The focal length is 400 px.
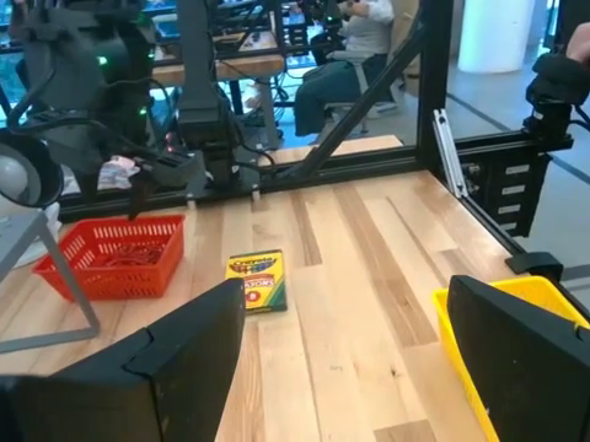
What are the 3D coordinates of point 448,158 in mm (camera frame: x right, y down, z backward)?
(247, -100, -629)

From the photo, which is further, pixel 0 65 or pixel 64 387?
pixel 0 65

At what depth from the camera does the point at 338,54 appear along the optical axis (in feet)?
7.443

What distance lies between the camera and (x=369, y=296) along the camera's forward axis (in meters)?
0.448

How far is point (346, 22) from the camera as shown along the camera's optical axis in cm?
214.8

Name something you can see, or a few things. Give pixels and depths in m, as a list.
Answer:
- crayon box (257, 281): 0.480 m

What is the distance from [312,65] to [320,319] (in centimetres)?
243.7

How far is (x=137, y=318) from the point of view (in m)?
0.463

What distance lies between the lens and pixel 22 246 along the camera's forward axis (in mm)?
339

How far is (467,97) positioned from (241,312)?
12.492 feet

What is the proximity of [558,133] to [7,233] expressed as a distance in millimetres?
827

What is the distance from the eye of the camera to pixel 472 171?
71.3 cm

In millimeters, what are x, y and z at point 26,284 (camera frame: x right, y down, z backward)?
(-356, 84, -543)

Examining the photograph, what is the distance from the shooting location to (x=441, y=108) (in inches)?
25.30

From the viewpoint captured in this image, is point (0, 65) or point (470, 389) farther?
point (0, 65)

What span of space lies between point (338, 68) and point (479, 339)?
240.5cm

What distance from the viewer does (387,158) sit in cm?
72.1
